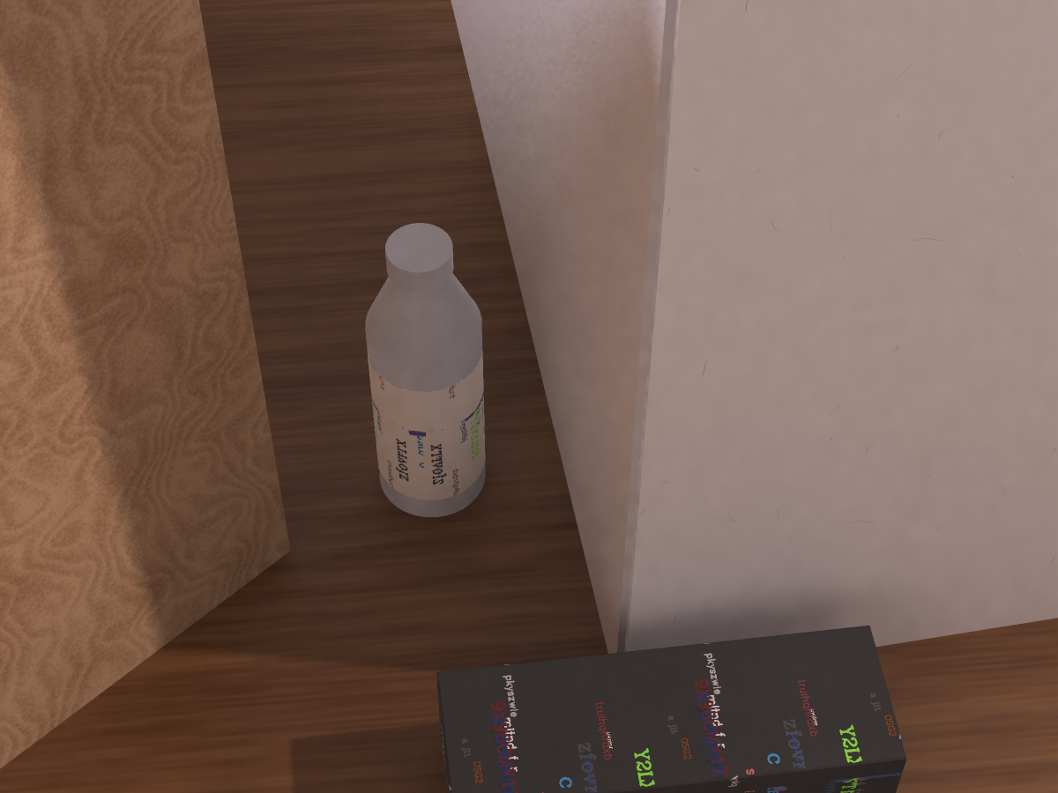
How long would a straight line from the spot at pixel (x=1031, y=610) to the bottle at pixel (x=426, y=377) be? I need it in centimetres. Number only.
31.2
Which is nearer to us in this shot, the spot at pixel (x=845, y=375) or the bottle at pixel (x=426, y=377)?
spot at pixel (x=845, y=375)
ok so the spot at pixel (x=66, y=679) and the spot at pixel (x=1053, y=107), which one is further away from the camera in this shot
spot at pixel (x=66, y=679)
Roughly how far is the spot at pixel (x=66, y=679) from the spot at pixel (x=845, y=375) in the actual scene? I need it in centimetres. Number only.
38.4
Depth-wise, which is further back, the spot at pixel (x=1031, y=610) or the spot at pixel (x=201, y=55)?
spot at pixel (x=1031, y=610)
